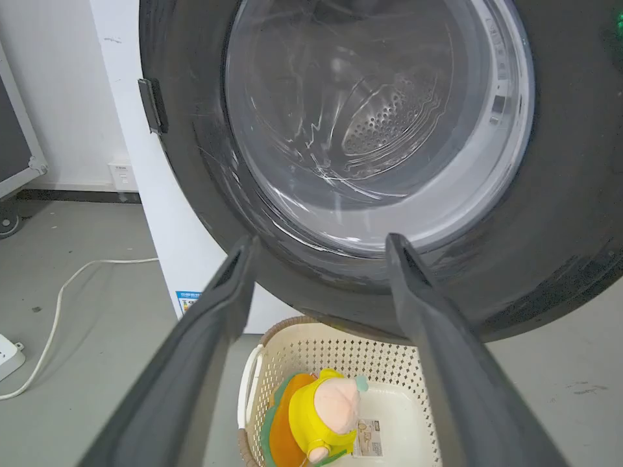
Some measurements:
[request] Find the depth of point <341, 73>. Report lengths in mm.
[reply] 398mm
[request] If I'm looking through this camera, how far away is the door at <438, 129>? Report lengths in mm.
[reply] 423mm
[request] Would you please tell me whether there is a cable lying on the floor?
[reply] Yes, a white cable is lying on the floor on the left.
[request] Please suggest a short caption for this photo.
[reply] Gripper by a washing machine and basket
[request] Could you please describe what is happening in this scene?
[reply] Two dark gripper fingers reach into view in front of a front-loading washing machine with a large round door. Below it, a cream-coloured perforated basket holding a colourful soft toy sits on a grey floor. A white cable runs across the floor on the left.
